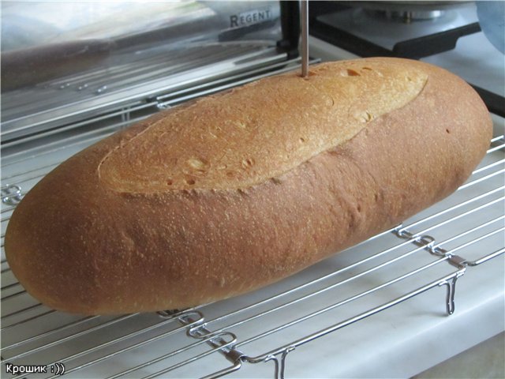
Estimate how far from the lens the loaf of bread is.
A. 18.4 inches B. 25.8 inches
B.
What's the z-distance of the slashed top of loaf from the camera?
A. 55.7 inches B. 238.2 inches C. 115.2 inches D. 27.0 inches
D.
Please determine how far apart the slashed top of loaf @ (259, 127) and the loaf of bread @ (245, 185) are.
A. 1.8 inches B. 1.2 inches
A.
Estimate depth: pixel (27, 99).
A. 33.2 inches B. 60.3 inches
A.
